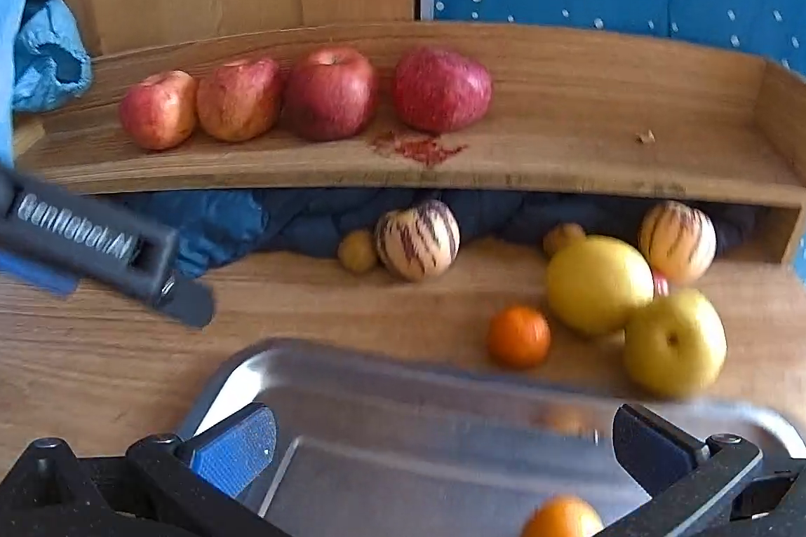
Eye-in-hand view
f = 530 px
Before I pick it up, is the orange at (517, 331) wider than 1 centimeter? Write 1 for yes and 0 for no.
1
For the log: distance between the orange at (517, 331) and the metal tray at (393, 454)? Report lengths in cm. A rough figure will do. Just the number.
9
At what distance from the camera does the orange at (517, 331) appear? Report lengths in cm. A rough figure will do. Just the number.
27
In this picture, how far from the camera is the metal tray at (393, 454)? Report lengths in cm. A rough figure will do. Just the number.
23
